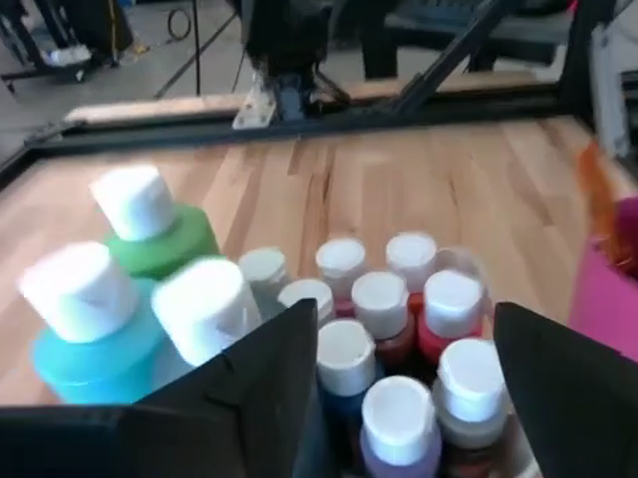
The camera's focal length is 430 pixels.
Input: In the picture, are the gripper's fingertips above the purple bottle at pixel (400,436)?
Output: Yes.
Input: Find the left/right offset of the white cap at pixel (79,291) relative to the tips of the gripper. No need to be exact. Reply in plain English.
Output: Estimate: 10 cm to the left.
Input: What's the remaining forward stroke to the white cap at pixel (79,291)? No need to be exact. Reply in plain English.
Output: 2 cm.
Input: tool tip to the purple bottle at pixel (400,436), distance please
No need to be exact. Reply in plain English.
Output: roughly 7 cm
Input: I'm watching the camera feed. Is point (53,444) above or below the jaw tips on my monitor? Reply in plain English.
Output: Point (53,444) appears below the jaw tips in the photo.
